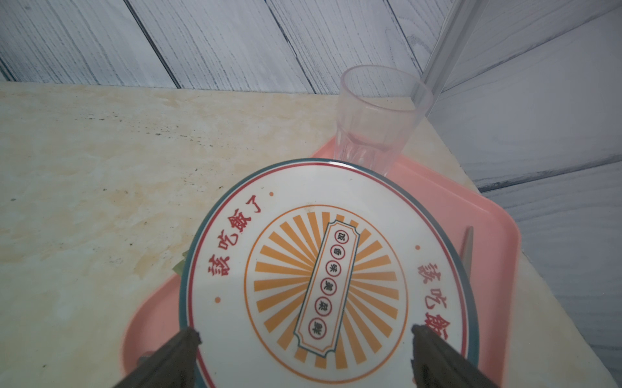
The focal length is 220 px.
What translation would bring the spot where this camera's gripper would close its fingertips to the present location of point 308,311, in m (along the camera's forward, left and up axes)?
(0.058, -0.001, -0.019)

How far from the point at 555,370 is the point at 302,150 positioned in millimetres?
293

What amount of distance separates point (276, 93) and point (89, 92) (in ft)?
0.881

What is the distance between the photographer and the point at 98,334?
0.484 ft

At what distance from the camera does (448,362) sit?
0.232 ft

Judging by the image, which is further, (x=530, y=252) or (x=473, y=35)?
(x=473, y=35)

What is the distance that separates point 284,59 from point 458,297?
1.260 feet

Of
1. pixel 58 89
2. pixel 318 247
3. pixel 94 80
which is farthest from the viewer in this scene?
pixel 94 80

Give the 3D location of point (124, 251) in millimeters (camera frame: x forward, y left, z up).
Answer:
(183, 153, -36)

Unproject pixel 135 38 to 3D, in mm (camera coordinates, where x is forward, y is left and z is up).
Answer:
(320, 251, 229)

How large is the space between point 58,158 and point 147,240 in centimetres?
15.5

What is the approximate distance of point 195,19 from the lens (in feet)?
1.030

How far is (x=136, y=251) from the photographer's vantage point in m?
0.184

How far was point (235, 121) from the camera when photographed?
0.307 metres

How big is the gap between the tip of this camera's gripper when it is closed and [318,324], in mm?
61

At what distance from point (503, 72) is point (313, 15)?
277mm

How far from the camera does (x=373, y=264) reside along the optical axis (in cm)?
17.8

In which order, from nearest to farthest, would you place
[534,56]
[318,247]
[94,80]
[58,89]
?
[318,247] → [534,56] → [58,89] → [94,80]

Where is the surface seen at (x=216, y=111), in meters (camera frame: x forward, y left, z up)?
(0.317, 0.131, 0.127)

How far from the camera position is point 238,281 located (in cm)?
15.4

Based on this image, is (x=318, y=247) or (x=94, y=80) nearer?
(x=318, y=247)

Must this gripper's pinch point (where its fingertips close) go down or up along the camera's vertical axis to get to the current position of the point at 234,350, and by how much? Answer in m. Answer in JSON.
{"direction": "down", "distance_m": 0.030}

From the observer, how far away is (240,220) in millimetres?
175

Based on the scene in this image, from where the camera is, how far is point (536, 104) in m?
0.257

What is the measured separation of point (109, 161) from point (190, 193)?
0.104 metres

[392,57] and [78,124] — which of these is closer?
[78,124]

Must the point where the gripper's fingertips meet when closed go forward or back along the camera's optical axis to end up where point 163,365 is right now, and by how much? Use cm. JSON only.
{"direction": "back", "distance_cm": 2.5}
